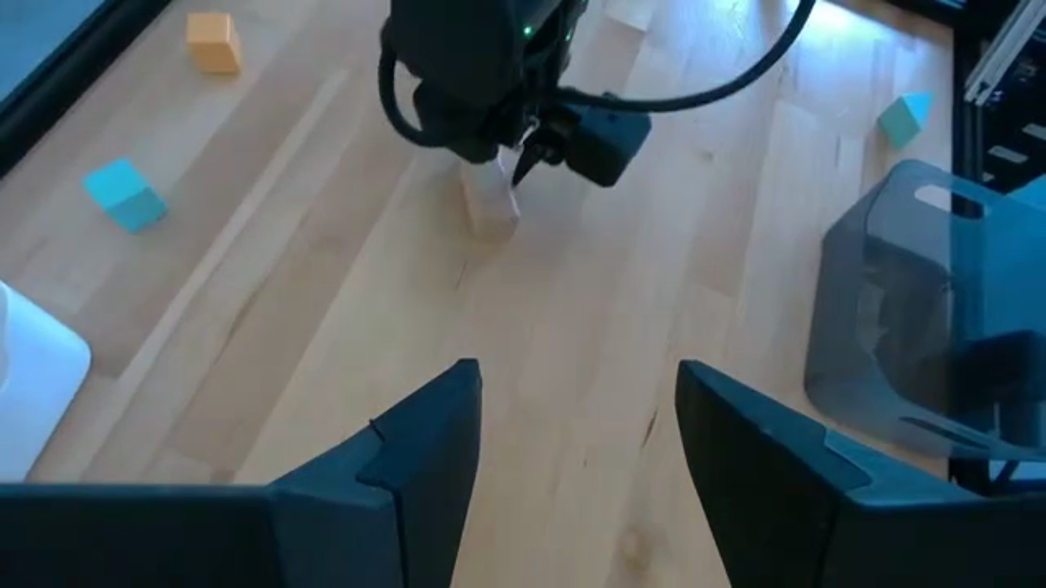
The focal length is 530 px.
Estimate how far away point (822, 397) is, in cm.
38.8
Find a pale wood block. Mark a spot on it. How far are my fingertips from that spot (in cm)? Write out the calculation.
Where the fingertips would meet: pixel (576, 392), depth ≈ 11.0 cm
Pale wood block: pixel (492, 209), depth ≈ 39.4 cm
Forward = object depth − fingertip depth = 39.4 − 11.0 = 28.4 cm
Right of the fingertips ≈ -3.6 cm
Down from the fingertips ≈ -8.6 cm
Straight-line distance = √(forward² + right² + down²) = √(28.4² + (-3.6)² + (-8.6)²) = 29.9 cm
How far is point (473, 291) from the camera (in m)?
0.39
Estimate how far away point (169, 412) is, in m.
0.32
